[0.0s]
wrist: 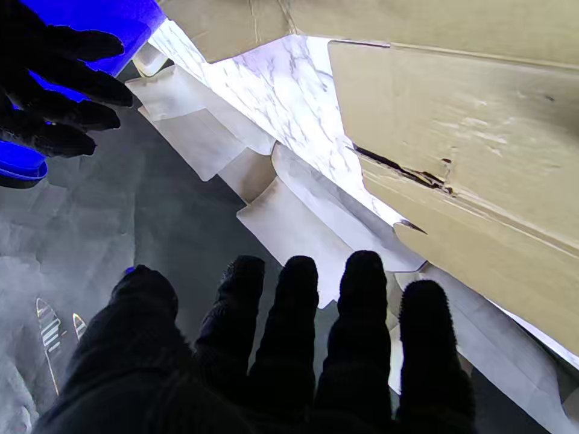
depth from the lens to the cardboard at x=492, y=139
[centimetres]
about 21.7cm
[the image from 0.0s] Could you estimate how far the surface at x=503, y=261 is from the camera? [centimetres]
about 32.7cm
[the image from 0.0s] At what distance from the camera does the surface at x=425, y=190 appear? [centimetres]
about 32.9cm
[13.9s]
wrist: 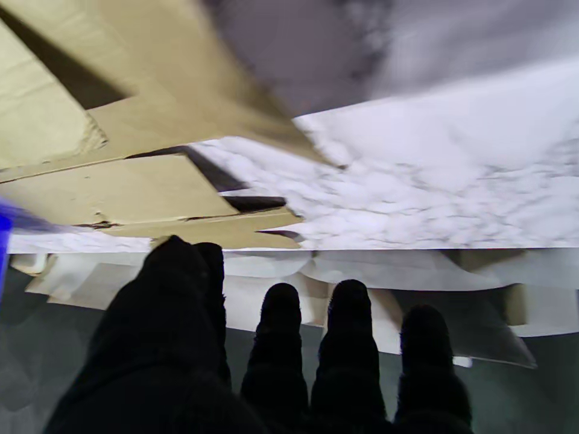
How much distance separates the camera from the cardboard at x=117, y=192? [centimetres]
about 35.1cm
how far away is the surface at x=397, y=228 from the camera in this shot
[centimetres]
about 43.1cm
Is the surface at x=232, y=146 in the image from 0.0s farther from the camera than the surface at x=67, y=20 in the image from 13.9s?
yes
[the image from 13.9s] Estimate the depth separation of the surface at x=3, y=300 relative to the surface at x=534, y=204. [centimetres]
about 69.4cm
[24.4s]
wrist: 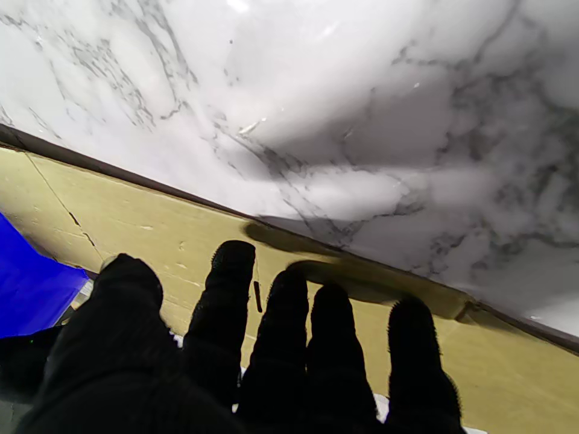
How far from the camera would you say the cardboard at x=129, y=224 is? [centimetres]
about 20.8cm
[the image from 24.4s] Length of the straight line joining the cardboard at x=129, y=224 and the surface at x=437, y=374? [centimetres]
about 18.8cm
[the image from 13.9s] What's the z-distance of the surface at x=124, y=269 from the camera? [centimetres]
about 96.1cm
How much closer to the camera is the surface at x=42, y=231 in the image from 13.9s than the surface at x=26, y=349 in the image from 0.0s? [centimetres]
16.7cm
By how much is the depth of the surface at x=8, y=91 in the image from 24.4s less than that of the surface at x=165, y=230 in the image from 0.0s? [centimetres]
61.1cm
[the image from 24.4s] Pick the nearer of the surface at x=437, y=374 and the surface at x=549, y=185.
the surface at x=549, y=185
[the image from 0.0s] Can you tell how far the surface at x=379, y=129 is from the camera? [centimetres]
about 29.4cm
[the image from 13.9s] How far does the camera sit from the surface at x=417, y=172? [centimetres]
about 27.8cm
